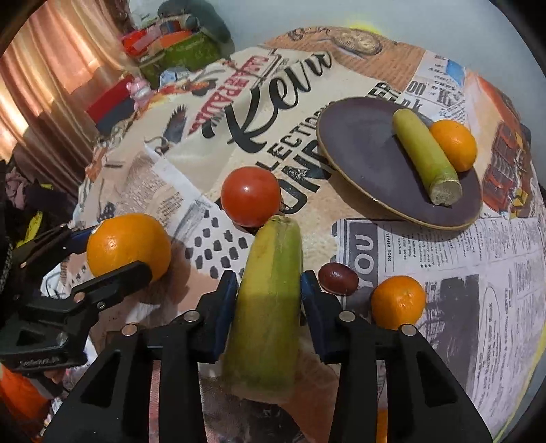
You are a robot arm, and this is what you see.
Operator: Before I do anything, I need to know how wide the tomato is. [centimetres] A rough figure will do. Answer in JSON.
Robot: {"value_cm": 5}
Operator: Do you think the dark plate or the newspaper-print cloth is closer to the camera? Answer in JSON.
Robot: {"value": "dark plate"}
Operator: which is nearer, the small orange at pixel column 122, row 240 or the tomato
Answer in JSON.
Robot: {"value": "small orange"}
